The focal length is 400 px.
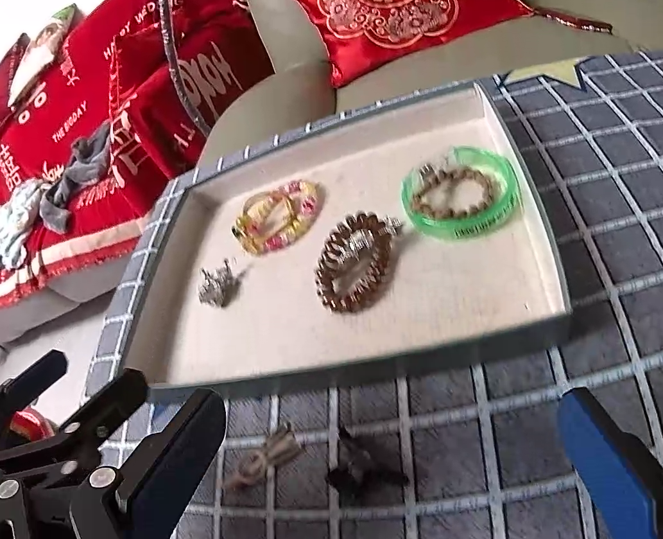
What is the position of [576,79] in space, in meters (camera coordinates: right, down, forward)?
(0.211, -0.173, 0.273)

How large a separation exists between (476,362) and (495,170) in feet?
0.447

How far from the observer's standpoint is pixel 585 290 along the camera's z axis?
0.174 meters

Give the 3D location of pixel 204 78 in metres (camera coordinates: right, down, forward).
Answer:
(-0.357, -0.508, 0.942)

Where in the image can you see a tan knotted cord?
[266, 459]

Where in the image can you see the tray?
(375, 356)

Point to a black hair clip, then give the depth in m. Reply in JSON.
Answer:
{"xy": [359, 468], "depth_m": 0.162}

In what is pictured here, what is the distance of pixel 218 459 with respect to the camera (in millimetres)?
218

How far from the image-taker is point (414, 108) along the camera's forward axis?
292 mm

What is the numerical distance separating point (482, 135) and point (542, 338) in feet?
0.596

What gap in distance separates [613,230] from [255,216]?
0.266 metres

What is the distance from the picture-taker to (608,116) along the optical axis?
0.233 metres

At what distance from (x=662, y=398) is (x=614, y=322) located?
0.047 m

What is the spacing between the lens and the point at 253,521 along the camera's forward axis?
0.184 meters

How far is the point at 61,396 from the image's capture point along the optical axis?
1354mm

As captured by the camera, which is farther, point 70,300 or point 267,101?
point 70,300

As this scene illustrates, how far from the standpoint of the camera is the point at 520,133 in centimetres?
26.2

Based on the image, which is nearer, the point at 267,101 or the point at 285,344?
the point at 285,344

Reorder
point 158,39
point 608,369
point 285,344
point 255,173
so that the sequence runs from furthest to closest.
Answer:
point 158,39 > point 255,173 > point 285,344 > point 608,369

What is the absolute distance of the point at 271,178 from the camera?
1.175ft
